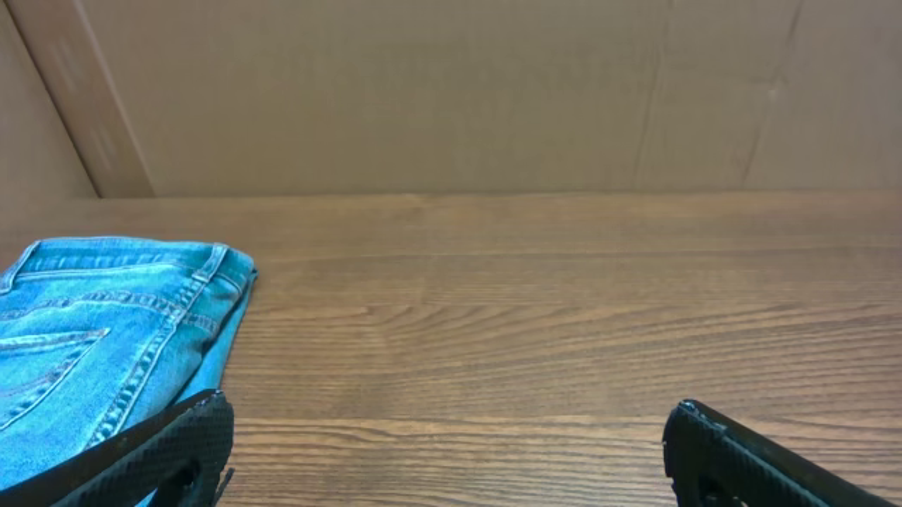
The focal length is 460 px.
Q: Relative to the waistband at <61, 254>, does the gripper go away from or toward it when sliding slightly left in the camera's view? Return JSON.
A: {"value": "toward"}
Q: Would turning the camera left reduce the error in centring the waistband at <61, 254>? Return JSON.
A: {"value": "yes"}
